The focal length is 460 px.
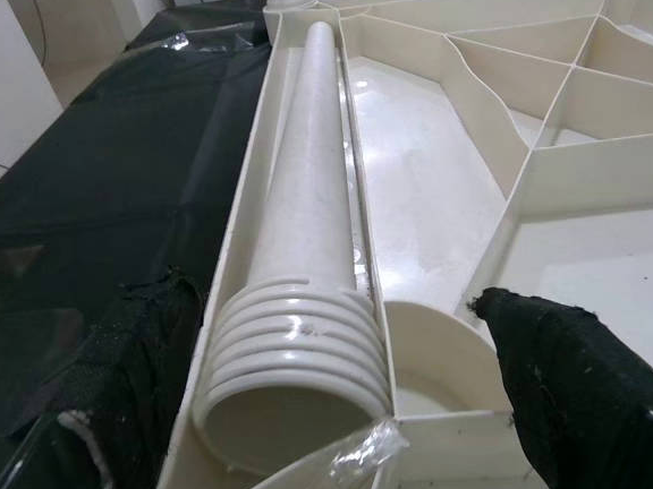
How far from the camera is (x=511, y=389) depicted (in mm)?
91

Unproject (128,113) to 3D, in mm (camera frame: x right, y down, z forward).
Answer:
(-170, -112, 391)

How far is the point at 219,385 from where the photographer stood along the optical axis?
9.6cm

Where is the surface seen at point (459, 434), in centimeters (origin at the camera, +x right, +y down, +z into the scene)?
(2.8, 4.0, 9.8)

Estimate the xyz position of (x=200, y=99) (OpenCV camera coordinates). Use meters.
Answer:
(-0.110, -0.126, 0.398)

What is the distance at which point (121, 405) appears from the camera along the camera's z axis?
0.065m

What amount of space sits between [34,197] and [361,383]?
29.2cm

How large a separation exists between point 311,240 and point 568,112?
188 mm

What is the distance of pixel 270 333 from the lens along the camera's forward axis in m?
0.100

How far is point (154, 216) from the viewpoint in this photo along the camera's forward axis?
26.8cm

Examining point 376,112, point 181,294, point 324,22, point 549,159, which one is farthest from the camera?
point 324,22

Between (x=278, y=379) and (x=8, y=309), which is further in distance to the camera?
(x=8, y=309)

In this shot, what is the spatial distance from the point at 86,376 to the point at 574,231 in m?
0.187

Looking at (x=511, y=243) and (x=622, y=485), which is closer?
(x=622, y=485)

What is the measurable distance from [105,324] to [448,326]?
8.5cm

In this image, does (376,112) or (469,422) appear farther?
(376,112)

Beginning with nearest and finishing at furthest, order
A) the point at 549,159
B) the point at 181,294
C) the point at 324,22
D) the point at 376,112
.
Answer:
the point at 181,294 < the point at 549,159 < the point at 376,112 < the point at 324,22

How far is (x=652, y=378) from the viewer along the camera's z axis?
63mm

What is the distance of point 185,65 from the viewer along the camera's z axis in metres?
0.463

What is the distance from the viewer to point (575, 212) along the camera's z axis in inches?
7.87

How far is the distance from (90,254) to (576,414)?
0.242 metres

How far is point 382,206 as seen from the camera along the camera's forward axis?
0.209 meters

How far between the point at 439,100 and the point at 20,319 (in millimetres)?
267
